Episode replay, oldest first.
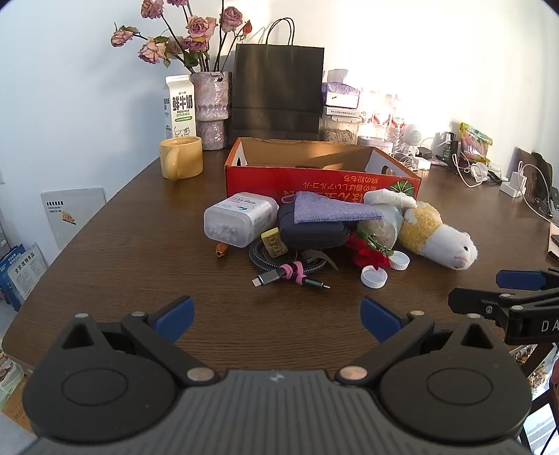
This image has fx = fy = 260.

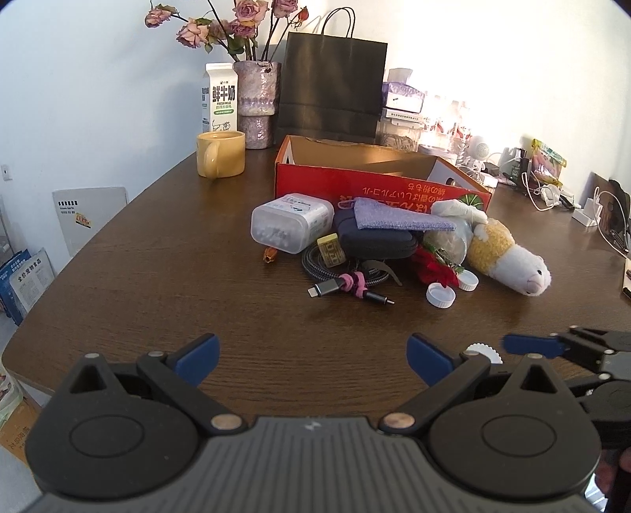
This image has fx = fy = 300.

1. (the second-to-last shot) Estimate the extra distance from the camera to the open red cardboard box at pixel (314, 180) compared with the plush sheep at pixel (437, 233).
approx. 10.0cm
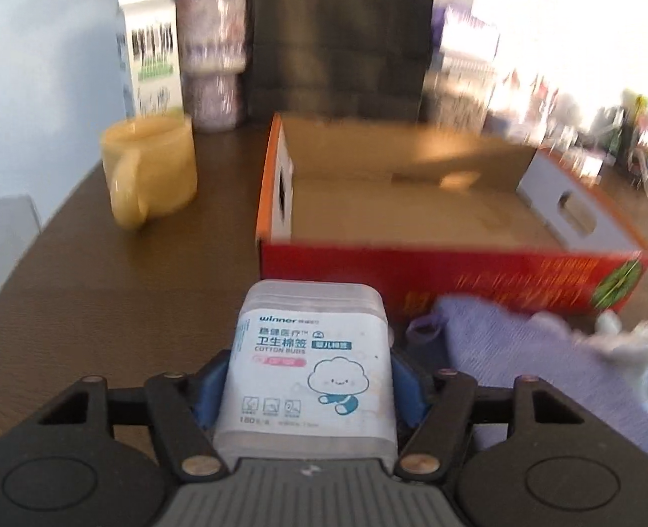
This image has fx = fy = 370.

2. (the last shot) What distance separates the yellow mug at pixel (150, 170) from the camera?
approx. 30.4cm
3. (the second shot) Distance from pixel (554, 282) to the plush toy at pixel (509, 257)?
approx. 15.2cm
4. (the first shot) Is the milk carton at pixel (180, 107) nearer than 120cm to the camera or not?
yes
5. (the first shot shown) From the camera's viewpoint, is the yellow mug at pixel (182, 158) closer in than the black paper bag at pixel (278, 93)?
yes
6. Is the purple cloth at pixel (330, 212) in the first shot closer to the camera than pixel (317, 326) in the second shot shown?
no
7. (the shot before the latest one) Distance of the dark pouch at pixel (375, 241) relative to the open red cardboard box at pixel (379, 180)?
approx. 15.6cm
